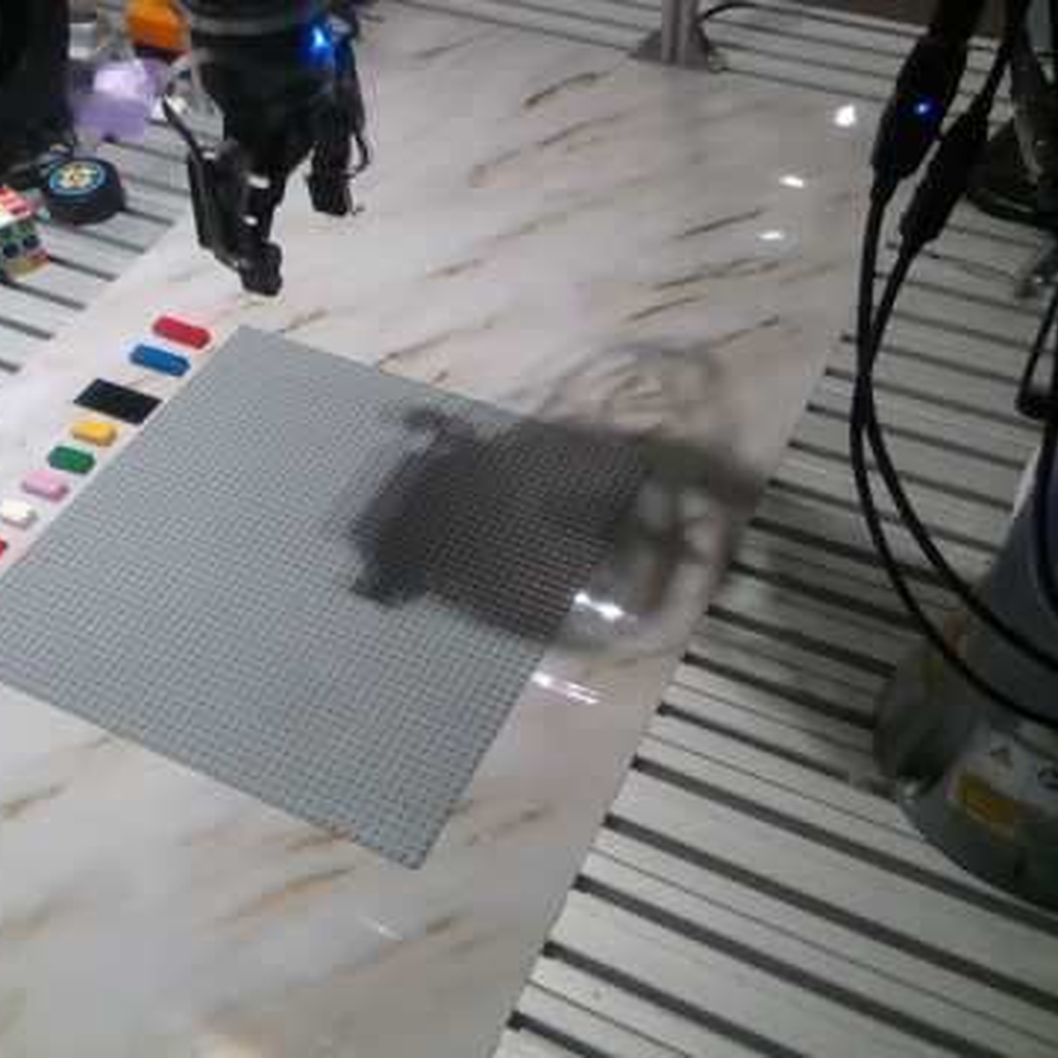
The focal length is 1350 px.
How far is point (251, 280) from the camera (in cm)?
78.3
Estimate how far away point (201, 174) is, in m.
0.72
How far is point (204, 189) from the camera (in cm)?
72.8
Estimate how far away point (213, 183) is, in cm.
72.0
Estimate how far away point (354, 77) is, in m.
0.80
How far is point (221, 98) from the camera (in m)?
0.72
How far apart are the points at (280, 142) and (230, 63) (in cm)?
5.7
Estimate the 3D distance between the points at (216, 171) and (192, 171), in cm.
1.6
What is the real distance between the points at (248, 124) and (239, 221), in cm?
5.1
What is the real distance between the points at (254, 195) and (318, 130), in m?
0.06
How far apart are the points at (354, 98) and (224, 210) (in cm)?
13.2
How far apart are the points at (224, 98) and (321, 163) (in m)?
0.12
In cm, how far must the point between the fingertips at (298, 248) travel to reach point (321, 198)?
4.4
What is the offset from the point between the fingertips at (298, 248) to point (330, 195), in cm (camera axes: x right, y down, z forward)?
1.8, -3.7, 1.7
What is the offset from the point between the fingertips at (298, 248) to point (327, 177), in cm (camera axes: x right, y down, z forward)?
1.7, -4.5, 0.8
